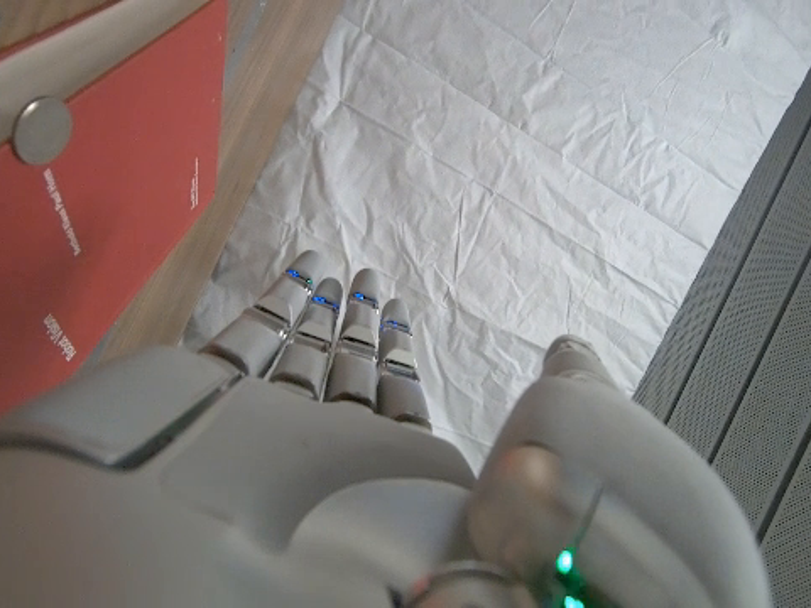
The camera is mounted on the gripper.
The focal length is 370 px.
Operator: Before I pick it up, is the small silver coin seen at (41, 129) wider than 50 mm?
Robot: no
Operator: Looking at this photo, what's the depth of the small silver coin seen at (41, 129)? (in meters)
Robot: about 0.132 m
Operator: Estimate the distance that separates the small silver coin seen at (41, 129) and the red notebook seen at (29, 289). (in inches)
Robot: about 2.8 in
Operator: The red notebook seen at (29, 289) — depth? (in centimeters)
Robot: about 16.6 cm
